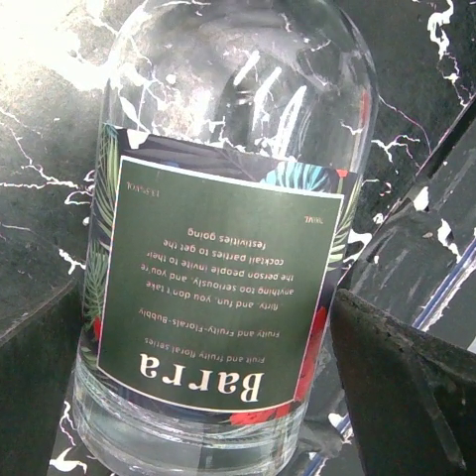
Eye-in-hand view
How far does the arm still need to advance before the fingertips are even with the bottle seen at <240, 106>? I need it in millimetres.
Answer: 6 mm
